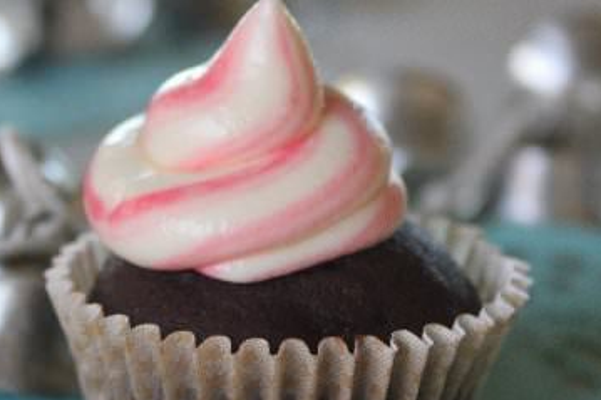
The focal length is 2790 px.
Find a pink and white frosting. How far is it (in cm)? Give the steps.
Position in the image: (245, 164)
Edge pixels: (84, 198), (385, 138)
Apparent size = √((385 - 84)² + (198 - 138)²) = 307 px
Real size ≈ 3.2 cm
Distance = focal length · real size / apparent size = 2790 · 3.2 / 307 = 29.1 cm
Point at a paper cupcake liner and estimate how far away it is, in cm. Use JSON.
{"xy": [285, 399], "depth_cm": 28.7}
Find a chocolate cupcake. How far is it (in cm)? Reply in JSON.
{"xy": [273, 297], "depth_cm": 28.7}
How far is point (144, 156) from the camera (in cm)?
29.4
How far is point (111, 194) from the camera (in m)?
0.293
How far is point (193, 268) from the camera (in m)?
0.289
